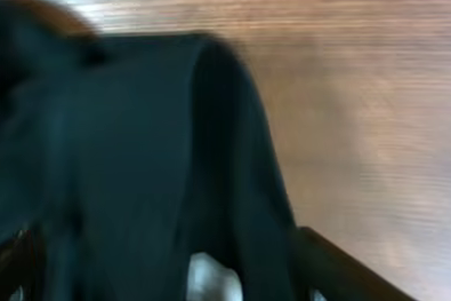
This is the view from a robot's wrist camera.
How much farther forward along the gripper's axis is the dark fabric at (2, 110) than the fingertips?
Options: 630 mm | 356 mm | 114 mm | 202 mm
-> 114 mm
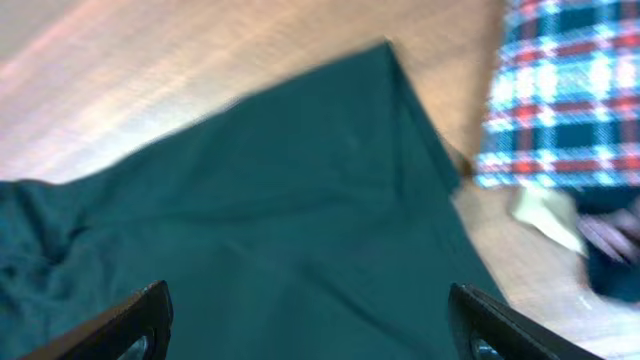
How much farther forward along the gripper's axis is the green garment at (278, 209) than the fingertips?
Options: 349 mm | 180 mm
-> 180 mm
